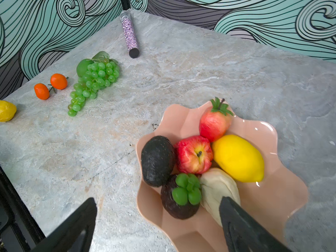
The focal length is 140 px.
How far must the fingertips go to be at the dark avocado near (156, 160)? Report lengths in inches. No need to be exact.
Estimated at 5 inches.

Need to know: does aligning with the red apple near (193, 155) require a leftward move of the jaws? True or false?
false

Measure how far the fruit bowl near (278, 196) is from the gripper's fingertips. Report lengths in inches. No need to be exact.
9 inches, roughly.

State the lateral offset of the cream pear near (218, 192) with respect to the gripper tips. Report lengths in inches. No need to be exact.
4 inches to the right or so.

Are my fingertips within 8.3 inches of the mangosteen near (179, 201)? True or false?
true

What's the distance to the red apple near (193, 155) from the camera position? Report lengths in inches. No need to be exact.
It's about 9 inches away.

Would the gripper still be short of the lemon near (238, 158) after advancing 2 inches in the direction it points? True or false?
true

